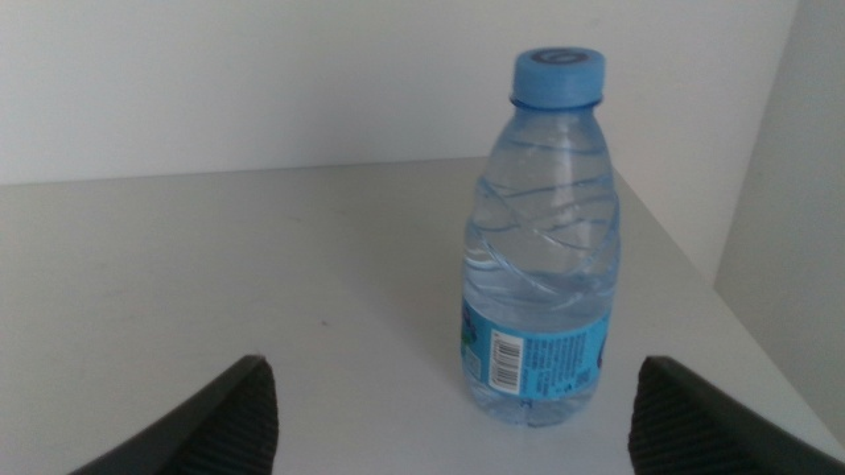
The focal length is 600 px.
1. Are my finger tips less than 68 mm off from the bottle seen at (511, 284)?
no
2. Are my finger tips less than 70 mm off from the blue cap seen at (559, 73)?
no
